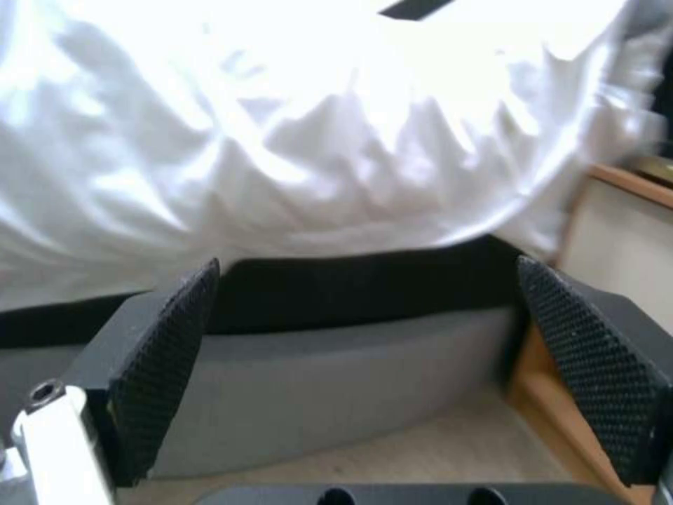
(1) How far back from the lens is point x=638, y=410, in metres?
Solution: 0.074 metres
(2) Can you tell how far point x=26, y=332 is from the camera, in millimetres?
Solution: 399 millimetres
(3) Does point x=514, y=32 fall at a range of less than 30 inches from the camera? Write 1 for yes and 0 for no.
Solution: 1
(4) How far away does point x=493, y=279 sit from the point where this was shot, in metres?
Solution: 0.666 metres
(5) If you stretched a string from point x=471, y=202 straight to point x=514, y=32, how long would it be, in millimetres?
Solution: 177 millimetres
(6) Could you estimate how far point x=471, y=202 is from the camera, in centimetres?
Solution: 47.7 centimetres
